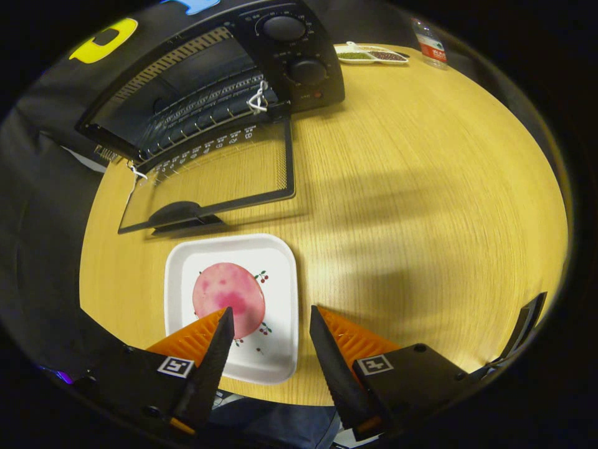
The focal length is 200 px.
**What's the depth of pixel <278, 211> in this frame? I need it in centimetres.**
Its depth is about 19.6 centimetres.

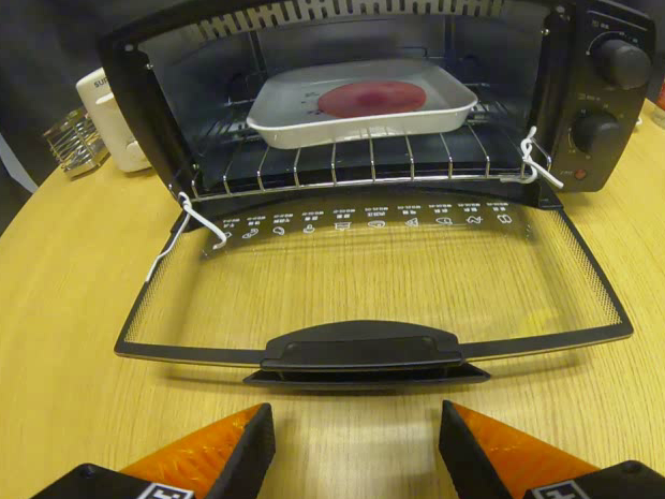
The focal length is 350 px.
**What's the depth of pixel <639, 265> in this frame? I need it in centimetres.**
Its depth is about 18.3 centimetres.

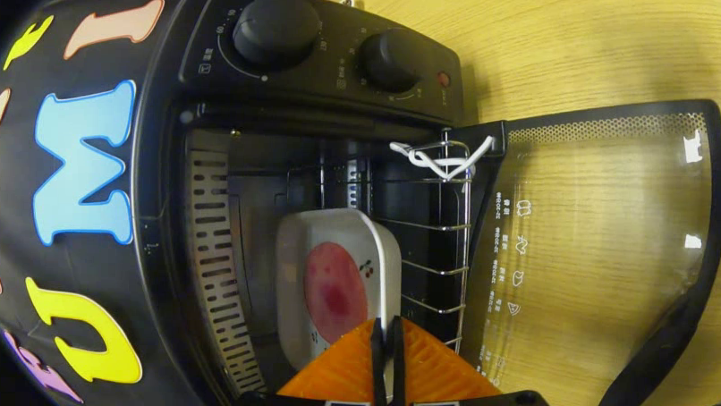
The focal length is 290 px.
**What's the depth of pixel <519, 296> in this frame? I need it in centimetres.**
Its depth is about 15.9 centimetres.

